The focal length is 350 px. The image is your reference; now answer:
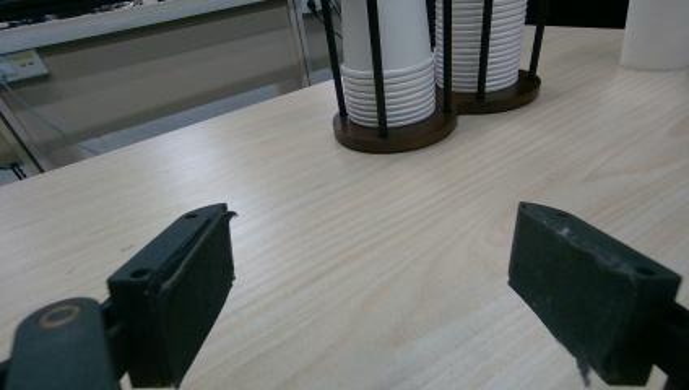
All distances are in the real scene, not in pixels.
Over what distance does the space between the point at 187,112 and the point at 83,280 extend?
54.76 inches

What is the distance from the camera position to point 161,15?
4.026ft

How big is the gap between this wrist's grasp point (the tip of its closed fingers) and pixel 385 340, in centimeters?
5.7

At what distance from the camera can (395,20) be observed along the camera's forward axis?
0.241 metres

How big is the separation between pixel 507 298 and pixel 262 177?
0.186m

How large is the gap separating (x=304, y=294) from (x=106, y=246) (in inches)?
5.69

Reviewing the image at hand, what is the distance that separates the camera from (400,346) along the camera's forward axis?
136mm

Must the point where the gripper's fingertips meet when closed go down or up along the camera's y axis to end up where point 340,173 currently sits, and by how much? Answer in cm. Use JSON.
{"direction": "up", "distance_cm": 2.4}

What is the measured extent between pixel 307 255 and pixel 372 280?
40 mm

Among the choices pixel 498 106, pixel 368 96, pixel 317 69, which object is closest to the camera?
pixel 368 96

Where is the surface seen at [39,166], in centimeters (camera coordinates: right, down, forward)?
(-114.7, -10.8, 131.5)

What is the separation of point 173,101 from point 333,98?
4.036 feet

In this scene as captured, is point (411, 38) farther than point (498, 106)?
No

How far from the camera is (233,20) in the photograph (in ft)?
4.412

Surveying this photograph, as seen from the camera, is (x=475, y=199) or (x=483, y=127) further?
(x=483, y=127)

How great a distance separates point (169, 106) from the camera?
4.590ft

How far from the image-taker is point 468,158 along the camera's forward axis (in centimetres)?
24.7

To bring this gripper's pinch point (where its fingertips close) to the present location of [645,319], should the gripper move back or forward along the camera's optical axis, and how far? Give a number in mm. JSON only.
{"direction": "back", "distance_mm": 52}

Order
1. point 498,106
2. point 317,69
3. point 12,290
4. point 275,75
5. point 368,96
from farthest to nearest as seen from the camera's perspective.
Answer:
point 317,69, point 275,75, point 498,106, point 368,96, point 12,290

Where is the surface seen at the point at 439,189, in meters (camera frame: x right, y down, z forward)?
(0.059, -0.004, 0.221)

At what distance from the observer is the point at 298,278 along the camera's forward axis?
0.576 ft

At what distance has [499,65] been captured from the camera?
30.2cm

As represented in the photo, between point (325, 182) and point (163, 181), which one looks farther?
point (163, 181)

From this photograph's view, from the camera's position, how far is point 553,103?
0.305 m

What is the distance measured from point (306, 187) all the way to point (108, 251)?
0.130m

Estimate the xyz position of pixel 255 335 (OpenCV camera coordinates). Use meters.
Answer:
(-0.038, 0.060, 0.151)

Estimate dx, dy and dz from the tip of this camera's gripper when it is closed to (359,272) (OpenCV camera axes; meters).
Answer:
(-0.002, 0.030, 0.060)
